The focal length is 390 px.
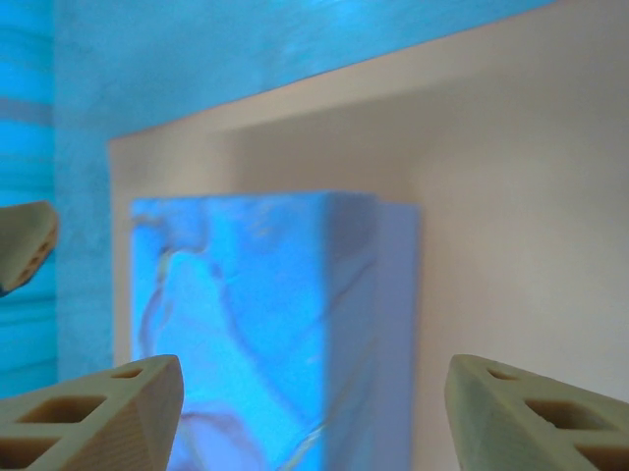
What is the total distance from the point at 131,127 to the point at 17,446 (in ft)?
1.266

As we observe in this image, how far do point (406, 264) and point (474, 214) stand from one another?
3.6 centimetres

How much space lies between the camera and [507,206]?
0.153 m

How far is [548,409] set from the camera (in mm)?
72

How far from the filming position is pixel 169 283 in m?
0.202

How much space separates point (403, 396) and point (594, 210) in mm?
111

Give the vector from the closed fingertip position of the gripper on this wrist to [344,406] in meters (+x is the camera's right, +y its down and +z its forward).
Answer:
(0.011, 0.030, 0.049)

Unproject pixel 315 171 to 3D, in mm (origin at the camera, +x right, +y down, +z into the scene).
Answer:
(2, -35, 222)

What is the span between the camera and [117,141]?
0.417 meters

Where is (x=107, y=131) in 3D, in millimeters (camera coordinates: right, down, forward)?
(-232, -115, 436)

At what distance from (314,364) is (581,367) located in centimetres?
9.6

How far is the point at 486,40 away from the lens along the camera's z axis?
0.156 meters

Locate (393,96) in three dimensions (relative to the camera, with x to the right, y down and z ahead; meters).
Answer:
(0.039, -0.066, 0.186)

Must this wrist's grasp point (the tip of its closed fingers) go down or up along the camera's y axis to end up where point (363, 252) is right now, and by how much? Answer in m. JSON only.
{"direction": "up", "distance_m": 0.027}

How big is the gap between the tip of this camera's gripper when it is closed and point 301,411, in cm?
5.5

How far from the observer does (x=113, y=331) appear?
442 mm

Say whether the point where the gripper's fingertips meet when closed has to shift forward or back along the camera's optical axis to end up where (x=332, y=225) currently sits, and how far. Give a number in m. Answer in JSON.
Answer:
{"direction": "forward", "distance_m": 0.037}

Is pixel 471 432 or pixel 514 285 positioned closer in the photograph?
pixel 471 432

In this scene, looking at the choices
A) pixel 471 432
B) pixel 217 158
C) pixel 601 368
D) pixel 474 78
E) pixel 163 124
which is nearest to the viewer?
pixel 471 432

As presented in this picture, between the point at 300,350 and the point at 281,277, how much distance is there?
0.027m

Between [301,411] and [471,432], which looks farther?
[301,411]

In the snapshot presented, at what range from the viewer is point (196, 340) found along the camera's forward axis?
187 mm

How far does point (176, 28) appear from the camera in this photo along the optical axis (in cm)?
32.6

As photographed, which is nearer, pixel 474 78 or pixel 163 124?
pixel 474 78

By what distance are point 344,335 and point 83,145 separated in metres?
0.494

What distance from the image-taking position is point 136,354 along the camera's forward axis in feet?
0.755

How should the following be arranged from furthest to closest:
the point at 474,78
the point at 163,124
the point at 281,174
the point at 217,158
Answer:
the point at 163,124
the point at 217,158
the point at 281,174
the point at 474,78
